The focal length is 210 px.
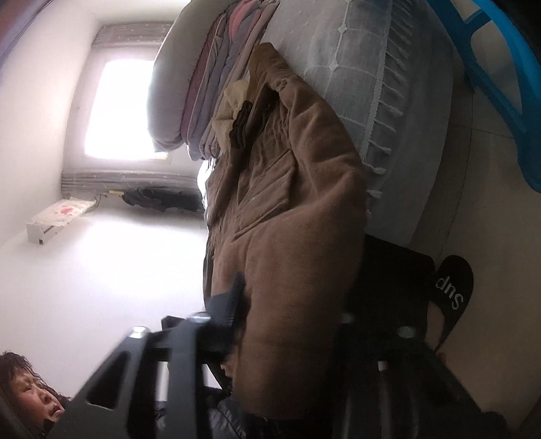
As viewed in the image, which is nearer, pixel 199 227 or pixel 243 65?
pixel 243 65

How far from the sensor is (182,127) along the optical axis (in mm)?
953

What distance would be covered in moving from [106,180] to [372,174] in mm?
3041

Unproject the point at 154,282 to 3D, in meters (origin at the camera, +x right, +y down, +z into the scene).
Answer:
(-0.931, 0.497, 1.445)

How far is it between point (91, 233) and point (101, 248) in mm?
325

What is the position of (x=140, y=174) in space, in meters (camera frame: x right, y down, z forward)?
(-1.664, -0.590, 2.286)

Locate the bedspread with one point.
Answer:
[367,67]

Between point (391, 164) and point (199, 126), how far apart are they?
0.998m

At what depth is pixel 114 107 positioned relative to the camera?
178.6 centimetres

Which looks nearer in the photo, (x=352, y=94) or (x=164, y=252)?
(x=352, y=94)

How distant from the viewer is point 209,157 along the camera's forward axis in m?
1.093

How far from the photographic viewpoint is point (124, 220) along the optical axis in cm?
210.1

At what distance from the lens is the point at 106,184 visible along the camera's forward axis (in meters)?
2.168

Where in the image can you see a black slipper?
(452, 289)

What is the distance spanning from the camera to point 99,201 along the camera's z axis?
216.6 centimetres

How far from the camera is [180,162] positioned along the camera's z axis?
2416 millimetres

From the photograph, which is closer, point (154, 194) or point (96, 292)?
point (96, 292)

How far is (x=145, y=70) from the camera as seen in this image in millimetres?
1719

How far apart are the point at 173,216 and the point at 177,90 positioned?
2049 millimetres
